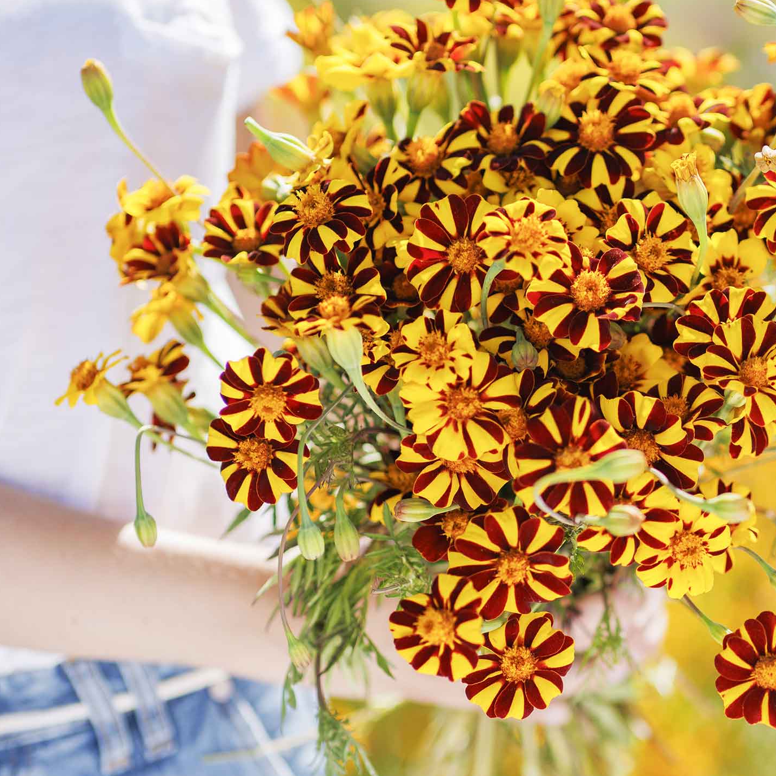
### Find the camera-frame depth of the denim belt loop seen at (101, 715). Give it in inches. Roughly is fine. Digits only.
26

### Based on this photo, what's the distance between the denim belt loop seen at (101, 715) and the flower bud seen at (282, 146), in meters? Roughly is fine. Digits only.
0.33

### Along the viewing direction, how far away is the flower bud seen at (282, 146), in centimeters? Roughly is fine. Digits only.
50

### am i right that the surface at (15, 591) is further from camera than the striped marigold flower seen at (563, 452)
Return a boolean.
true

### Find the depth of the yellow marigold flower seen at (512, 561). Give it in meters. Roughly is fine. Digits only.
0.45

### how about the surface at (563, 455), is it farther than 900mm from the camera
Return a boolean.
false

